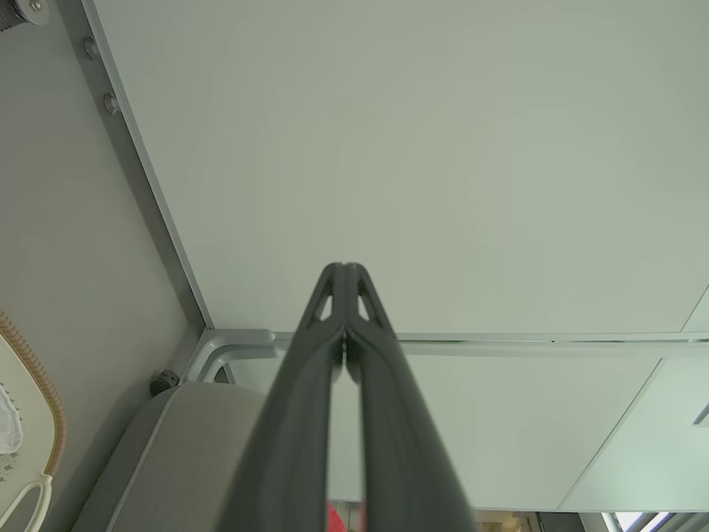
Which object has the greater depth, the spot at pixel (8, 266) or the basket at (18, 348)?
(A) the basket at (18, 348)
(B) the spot at pixel (8, 266)
Answer: B
Distance of the spot at pixel (200, 58) from the lens?
(A) 54.0 centimeters
(B) 81.6 centimeters
Answer: A
Give me the range from the camera to the spot at pixel (544, 281).
(A) 77.4 centimeters
(B) 140.8 centimeters
Answer: A
Between the basket at (18, 348) and the spot at pixel (544, 281), what's the distance?
(A) 85.6 centimeters
(B) 49.6 centimeters
(C) 148.0 centimeters
Answer: A
